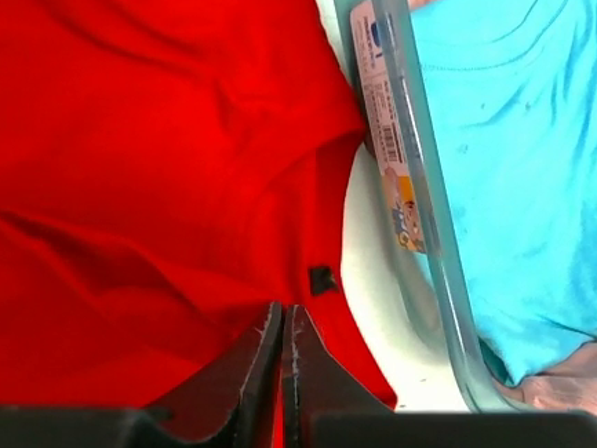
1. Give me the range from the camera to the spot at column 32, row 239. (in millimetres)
241 mm
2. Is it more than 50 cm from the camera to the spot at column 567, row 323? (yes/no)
no
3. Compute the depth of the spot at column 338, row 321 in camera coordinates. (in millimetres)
305 mm
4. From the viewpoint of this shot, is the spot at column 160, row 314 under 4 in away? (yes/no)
no
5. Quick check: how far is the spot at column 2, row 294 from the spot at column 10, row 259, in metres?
0.016 m
